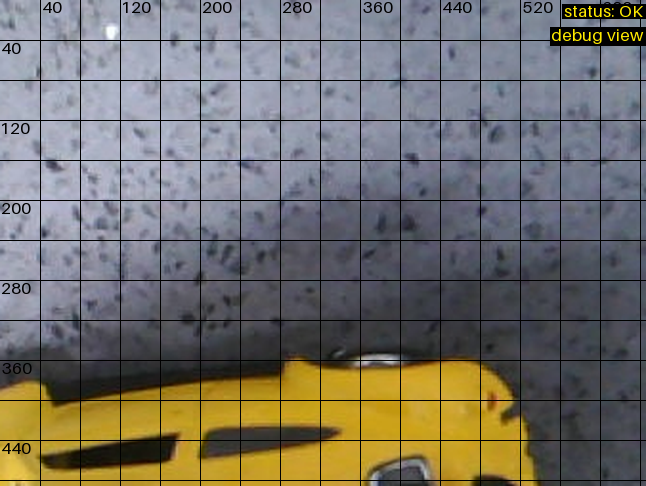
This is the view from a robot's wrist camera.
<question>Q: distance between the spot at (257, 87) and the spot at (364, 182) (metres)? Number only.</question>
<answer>0.023</answer>
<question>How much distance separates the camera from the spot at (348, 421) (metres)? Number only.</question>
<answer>0.127</answer>
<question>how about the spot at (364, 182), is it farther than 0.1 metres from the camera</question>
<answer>Yes.</answer>
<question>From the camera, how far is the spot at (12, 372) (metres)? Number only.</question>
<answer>0.154</answer>
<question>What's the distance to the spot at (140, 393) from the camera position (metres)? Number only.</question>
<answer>0.139</answer>
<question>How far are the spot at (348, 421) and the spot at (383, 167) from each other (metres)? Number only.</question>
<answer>0.043</answer>
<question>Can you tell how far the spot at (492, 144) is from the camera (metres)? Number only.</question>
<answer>0.149</answer>
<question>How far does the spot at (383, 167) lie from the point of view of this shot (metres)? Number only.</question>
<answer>0.150</answer>
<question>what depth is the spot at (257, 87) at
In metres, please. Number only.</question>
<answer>0.150</answer>
